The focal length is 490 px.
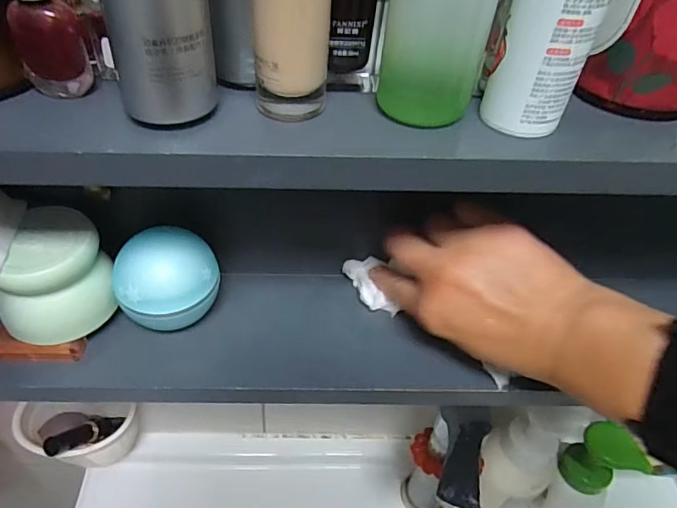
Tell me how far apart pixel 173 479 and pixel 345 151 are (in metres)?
0.499

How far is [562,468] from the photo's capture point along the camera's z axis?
53.7 centimetres

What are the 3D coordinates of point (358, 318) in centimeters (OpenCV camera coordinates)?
(1.3, 4.5, 35.0)

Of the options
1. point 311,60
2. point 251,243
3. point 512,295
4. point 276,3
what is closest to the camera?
point 276,3

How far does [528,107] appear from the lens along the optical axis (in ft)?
0.737

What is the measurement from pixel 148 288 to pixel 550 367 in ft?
0.756

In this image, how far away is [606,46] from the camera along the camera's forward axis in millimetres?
246

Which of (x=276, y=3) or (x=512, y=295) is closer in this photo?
(x=276, y=3)

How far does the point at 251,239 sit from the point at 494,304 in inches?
7.36

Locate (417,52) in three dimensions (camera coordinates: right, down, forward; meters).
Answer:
(0.034, -0.088, 0.218)

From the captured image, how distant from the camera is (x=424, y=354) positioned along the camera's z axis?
0.339 metres

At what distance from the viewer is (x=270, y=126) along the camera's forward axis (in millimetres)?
235

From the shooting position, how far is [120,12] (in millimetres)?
187

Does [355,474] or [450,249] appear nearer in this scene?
[450,249]

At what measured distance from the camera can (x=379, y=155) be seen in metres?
0.236

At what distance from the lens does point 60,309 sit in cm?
29.7

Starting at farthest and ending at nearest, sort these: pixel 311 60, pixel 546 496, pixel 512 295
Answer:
pixel 546 496, pixel 512 295, pixel 311 60

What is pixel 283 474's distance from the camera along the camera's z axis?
1.988 feet

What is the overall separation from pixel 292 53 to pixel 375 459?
1.707ft

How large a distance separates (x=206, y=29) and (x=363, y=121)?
83 millimetres

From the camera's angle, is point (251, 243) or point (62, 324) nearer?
point (62, 324)

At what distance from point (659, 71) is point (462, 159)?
0.097 meters

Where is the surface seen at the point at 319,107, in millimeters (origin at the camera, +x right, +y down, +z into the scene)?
(-10, -72, 242)
